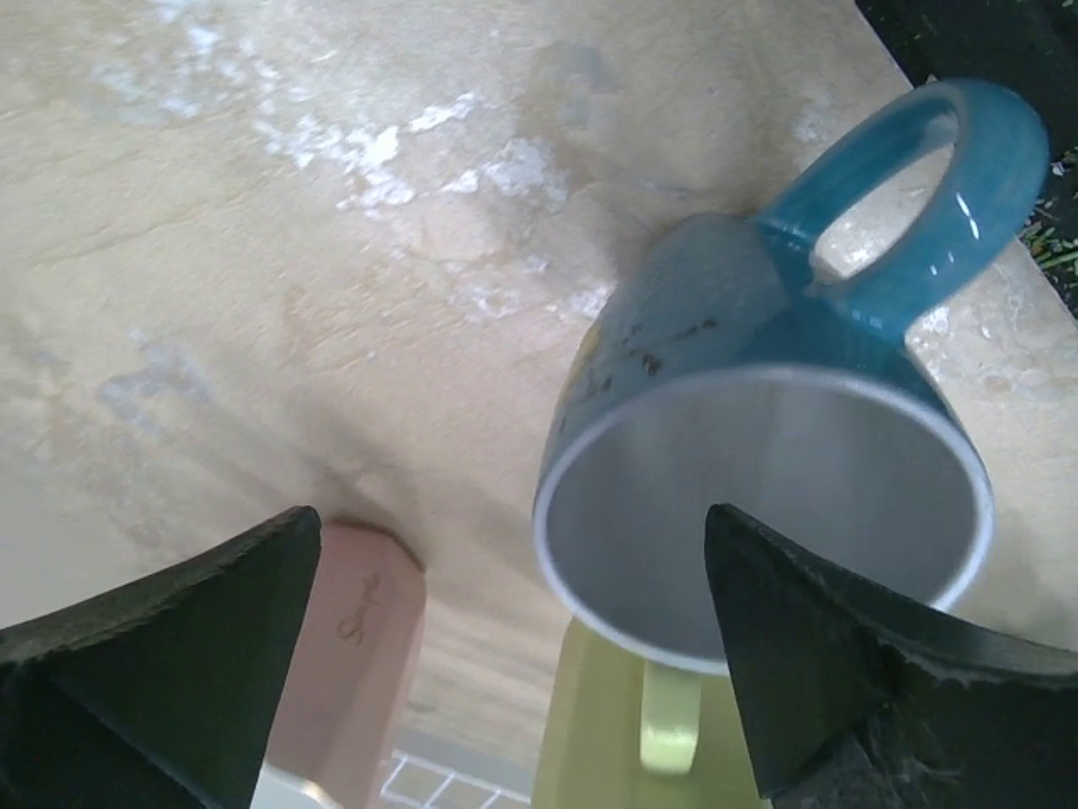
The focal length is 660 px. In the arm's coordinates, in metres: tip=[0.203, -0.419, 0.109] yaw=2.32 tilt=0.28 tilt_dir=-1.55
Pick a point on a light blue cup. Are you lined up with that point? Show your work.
Light blue cup: pixel (671, 380)
Where the gripper would land: (577, 326)
Error right in the image ≈ 0.030 m
Error up in the image ≈ 0.050 m, ignoring height (the point only appears below the landing spot because of the viewpoint)
Image right, in the arm's axes = (cos(yaw), sin(yaw)) = (cos(2.32), sin(2.32)) = (-0.681, 0.732)
Image up, in the arm's axes = (-sin(yaw), cos(yaw)) = (-0.732, -0.681)
Move = error right * image right + error up * image up = 0.030 * (-0.681, 0.732) + 0.050 * (-0.732, -0.681) = (-0.057, -0.012) m
Target = tip + move = (0.203, -0.419) + (-0.057, -0.012) = (0.146, -0.431) m
Distance to move = sqrt((-0.057)^2 + (-0.012)^2) = 0.058 m
Lined up (within 0.02 m)? 0.058 >= 0.02, so no
